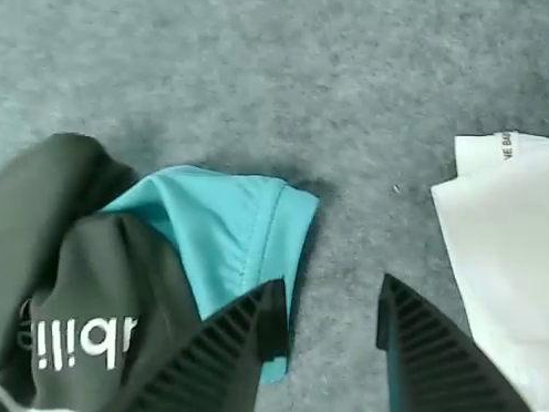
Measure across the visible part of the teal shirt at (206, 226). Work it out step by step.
Actual size ≈ 5.9 cm
Edges: (196, 301), (214, 172)
Size in the image = √((214 - 196)² + (301 - 172)²) = 130 px
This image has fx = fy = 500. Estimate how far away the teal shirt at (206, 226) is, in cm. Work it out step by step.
Distance from the camera = focal length · actual size / size in the image = 500 · 5.9 / 130 = 22.7 cm
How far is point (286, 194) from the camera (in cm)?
23.2
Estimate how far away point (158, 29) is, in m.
0.30
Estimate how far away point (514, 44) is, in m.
0.25
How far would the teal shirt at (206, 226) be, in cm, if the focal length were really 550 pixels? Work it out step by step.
Distance from the camera = focal length · actual size / size in the image = 550 · 5.9 / 130 = 25.0 cm
